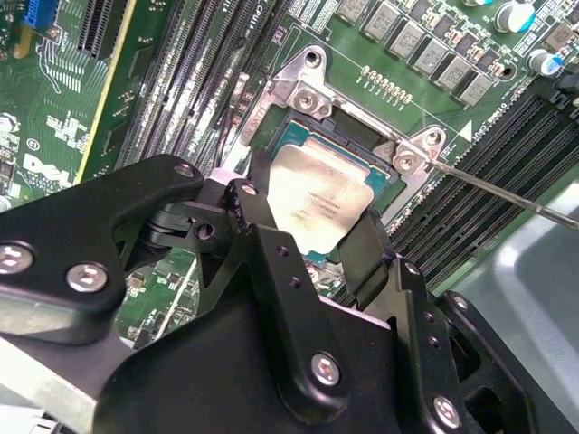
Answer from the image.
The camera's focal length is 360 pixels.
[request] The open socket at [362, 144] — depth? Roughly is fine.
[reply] Around 6 in
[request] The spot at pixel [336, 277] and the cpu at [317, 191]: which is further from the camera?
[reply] The spot at pixel [336, 277]
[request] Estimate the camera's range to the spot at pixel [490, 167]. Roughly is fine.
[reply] Around 6 in
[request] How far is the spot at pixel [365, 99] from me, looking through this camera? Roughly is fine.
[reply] Around 5 in
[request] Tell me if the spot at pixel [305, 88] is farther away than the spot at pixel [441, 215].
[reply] Nope
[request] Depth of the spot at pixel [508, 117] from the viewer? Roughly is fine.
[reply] Around 5 in
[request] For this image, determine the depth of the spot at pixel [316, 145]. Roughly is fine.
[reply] Around 5 in
